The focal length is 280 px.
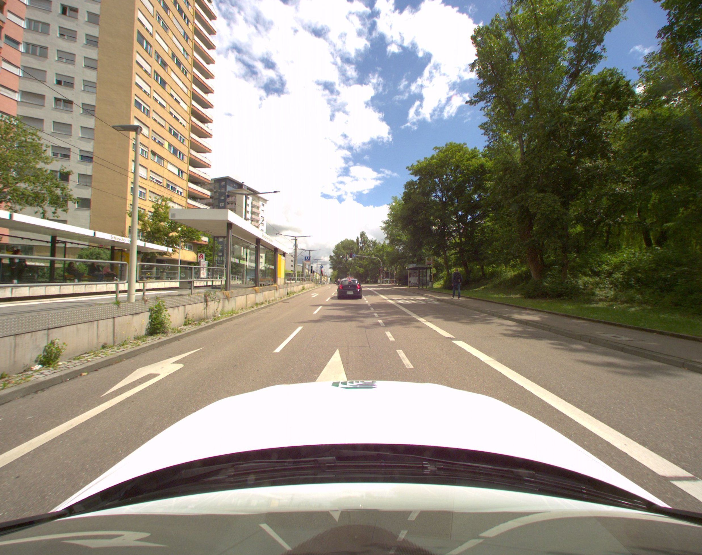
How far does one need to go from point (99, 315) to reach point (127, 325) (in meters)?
0.73

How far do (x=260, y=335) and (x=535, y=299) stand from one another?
1436 cm

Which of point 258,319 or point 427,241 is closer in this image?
point 258,319

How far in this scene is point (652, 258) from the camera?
14.4 m

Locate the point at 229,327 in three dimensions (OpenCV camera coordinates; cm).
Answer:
(-376, 153, 853)

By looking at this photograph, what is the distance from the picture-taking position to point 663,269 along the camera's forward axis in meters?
13.3

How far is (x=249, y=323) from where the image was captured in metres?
9.20

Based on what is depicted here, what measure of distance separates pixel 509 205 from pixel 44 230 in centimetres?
2280

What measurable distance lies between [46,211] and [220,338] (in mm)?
34486

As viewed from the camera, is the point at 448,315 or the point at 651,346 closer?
the point at 651,346

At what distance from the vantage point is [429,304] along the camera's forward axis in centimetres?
1467

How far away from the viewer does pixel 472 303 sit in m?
14.1

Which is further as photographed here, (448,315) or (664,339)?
(448,315)

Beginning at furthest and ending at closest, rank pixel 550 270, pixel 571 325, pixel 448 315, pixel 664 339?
pixel 550 270 → pixel 448 315 → pixel 571 325 → pixel 664 339

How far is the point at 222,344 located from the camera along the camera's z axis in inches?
249

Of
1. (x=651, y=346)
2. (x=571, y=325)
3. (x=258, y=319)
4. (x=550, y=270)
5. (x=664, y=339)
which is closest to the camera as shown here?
(x=651, y=346)

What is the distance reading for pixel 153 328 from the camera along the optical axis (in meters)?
6.77

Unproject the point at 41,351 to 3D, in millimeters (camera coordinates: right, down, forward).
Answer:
(-4883, 1148, 4341)

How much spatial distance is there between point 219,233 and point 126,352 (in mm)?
8880

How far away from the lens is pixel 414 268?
109ft

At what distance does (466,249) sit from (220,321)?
85.1 ft

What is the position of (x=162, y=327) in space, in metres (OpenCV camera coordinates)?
(-4.78, 1.26, 6.99)

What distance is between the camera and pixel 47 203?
81.6 feet
